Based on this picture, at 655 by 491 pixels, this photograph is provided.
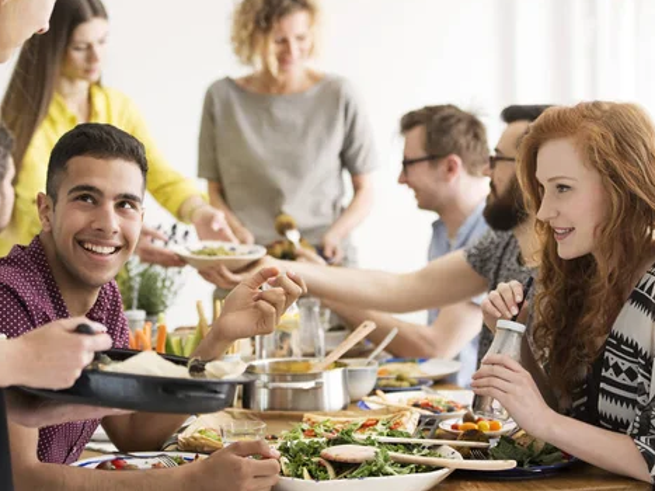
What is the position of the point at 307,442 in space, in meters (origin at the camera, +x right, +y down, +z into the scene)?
(-0.03, 0.34, 1.89)

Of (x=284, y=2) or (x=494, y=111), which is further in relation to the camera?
(x=494, y=111)

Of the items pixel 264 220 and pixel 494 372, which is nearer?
pixel 494 372

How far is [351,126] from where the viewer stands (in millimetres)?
4956

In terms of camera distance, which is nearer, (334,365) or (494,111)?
(334,365)

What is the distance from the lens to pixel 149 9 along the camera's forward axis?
6525 millimetres

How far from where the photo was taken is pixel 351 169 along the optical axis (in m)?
5.01

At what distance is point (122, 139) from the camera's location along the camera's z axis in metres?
2.11

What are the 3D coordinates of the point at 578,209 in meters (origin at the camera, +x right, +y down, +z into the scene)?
(0.47, -0.07, 2.07)

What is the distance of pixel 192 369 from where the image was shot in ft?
5.09

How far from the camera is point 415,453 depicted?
186 centimetres

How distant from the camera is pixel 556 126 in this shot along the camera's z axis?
2.13m

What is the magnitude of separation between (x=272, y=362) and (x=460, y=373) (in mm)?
1115

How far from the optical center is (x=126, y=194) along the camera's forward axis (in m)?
2.11

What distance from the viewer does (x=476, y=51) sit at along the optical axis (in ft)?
23.3

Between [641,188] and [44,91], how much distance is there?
2.61 m

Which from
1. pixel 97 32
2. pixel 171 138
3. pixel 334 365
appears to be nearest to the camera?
pixel 334 365

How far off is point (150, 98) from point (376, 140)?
145 centimetres

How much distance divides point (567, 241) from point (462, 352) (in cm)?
162

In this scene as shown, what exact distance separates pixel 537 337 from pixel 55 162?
105 cm

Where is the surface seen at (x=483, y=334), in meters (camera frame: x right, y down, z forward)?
(0.44, 0.25, 3.09)

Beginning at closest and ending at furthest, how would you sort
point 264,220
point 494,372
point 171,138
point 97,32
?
1. point 494,372
2. point 97,32
3. point 264,220
4. point 171,138

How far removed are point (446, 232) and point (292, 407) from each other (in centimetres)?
187
